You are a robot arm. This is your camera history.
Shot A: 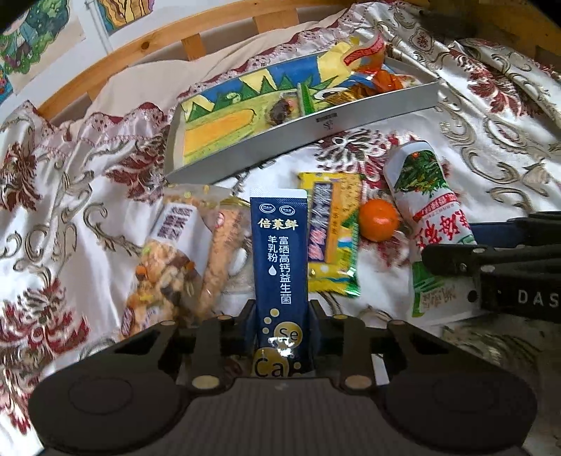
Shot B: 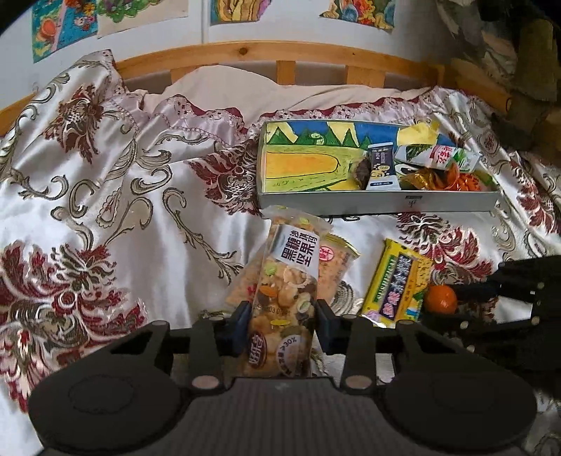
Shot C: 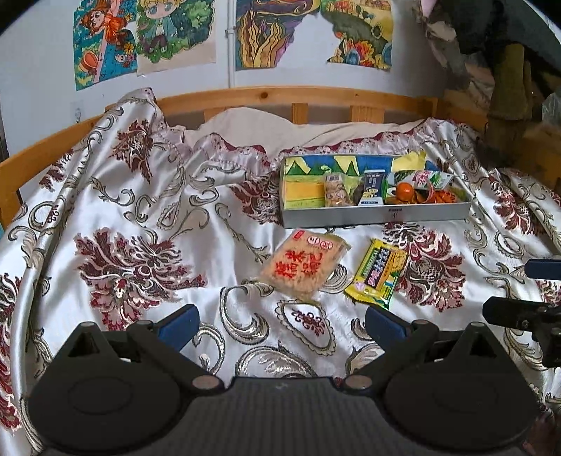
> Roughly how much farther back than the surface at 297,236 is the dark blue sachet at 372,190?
3.9 in
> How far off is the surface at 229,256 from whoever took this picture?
12.3 in
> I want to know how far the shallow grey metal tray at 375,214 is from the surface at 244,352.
11.7 in
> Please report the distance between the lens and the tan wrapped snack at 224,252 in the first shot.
7.3 in
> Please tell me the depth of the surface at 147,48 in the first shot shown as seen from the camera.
16.3 in
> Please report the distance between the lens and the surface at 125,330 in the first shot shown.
5.1 in
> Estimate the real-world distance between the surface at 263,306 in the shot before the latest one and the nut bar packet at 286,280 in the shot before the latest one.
0.8 in
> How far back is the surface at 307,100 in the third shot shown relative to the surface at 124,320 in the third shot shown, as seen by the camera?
19.4 in
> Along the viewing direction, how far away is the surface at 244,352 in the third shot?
8.2 in
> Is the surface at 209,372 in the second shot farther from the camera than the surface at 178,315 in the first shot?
no
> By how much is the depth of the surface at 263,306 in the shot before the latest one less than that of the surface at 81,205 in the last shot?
4.8 in
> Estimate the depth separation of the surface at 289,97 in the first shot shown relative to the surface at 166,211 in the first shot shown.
6.8 in
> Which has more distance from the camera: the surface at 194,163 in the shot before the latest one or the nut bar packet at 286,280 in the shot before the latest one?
the surface at 194,163 in the shot before the latest one
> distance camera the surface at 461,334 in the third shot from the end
4.7 in
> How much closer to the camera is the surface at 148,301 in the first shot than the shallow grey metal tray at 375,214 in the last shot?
10.2 in
